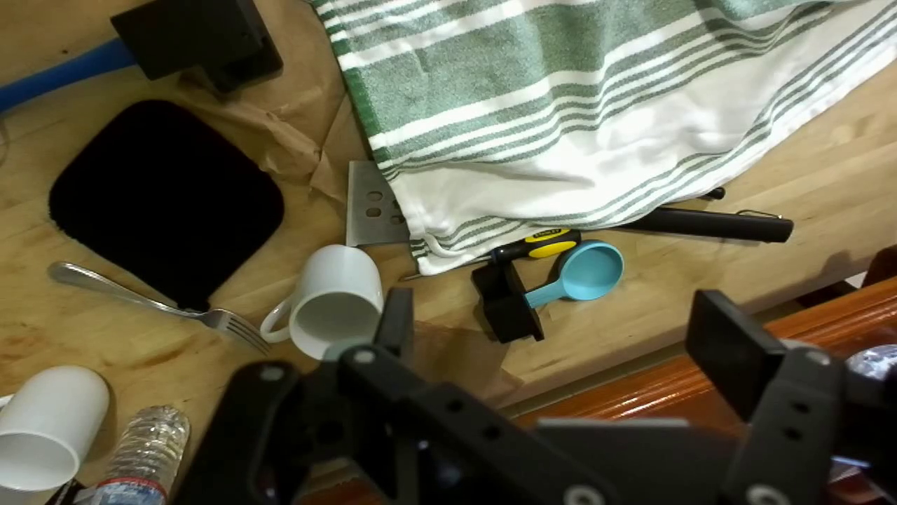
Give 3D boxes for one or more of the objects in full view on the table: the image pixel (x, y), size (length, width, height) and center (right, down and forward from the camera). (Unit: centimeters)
- black plastic part: [662, 219], [18.1, 2.7, 3.3], [27.9, -3.3, 55.4] cm
- black plastic part: [506, 311], [8.8, 5.1, 4.6], [6.2, 5.5, 56.2] cm

